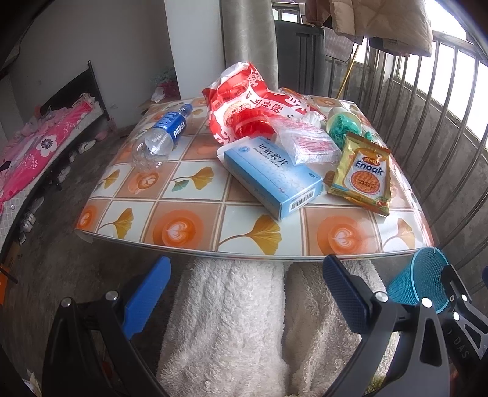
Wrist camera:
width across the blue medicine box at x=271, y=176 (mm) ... 71
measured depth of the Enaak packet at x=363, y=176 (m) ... 0.221
